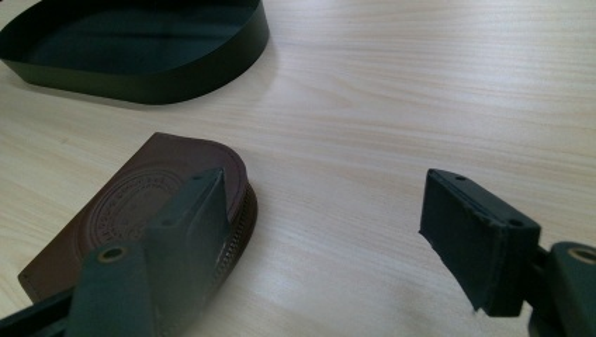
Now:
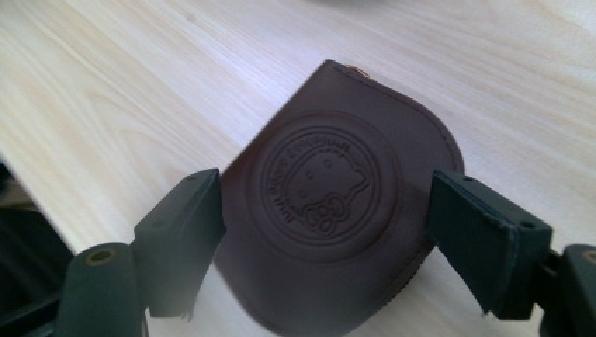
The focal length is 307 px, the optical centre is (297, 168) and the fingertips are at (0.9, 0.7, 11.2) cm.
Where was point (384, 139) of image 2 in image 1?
[190, 167]
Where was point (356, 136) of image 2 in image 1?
[169, 171]
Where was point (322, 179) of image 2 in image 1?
[143, 206]
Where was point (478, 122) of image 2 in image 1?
[275, 154]
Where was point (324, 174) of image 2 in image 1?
[144, 203]
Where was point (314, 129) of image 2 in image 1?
[138, 174]
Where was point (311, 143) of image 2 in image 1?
[135, 184]
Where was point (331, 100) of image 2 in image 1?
[154, 155]
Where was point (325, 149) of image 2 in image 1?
[146, 185]
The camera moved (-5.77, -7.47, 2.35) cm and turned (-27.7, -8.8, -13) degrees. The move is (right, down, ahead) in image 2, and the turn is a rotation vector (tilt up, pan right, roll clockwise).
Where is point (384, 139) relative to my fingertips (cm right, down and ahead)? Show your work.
Match in image 1: (190, 167)
Lens distortion: small
Without the rotation = (190, 167) rotated by (27.7, 8.8, 13) degrees = (251, -13)
Shift in y = -13 - 139 = -152 px
Pixels from centre = -13 - 168 = -181 px
Depth = (focal length * move down - pixels from centre * move ahead) / shift = (307 * (-7.47) - (-181) * 2.35) / (-152) = (-2293.29 - (-425.35)) / (-152) = -1867.94 / (-152) = 12.3 cm
Right of the camera = (x - centre x) * depth / focal length = (384 - 297) * 12.3 / 307 = 3.5 cm
Down from the camera = (y - centre y) * depth / focal length = (139 - 168) * 12.3 / 307 = -1.2 cm
Offset = (right, down, depth) - fingertips = (3.5, -1.2, 12.3) - (0.9, 0.7, 11.2) = (2.6, -1.9, 1.1) cm
Would the fingertips close on that exact spot? maybe
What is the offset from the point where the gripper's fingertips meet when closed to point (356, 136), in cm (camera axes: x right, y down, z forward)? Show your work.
Match in image 1: (169, 171)
Lens distortion: small
Without the rotation = (169, 171) rotated by (27.7, 8.8, 13) degrees = (229, -12)
Shift in y = -12 - 136 = -148 px
Pixels from centre = -12 - 168 = -180 px
Depth = (focal length * move down - pixels from centre * move ahead) / shift = (307 * (-7.47) - (-180) * 2.35) / (-148) = (-2293.29 - (-423)) / (-148) = -1870.29 / (-148) = 12.6 cm
Right of the camera = (x - centre x) * depth / focal length = (356 - 297) * 12.6 / 307 = 2.4 cm
Down from the camera = (y - centre y) * depth / focal length = (136 - 168) * 12.6 / 307 = -1.3 cm
Offset = (right, down, depth) - fingertips = (2.4, -1.3, 12.6) - (0.9, 0.7, 11.2) = (1.5, -2.0, 1.4) cm
Would the fingertips close on that exact spot? no
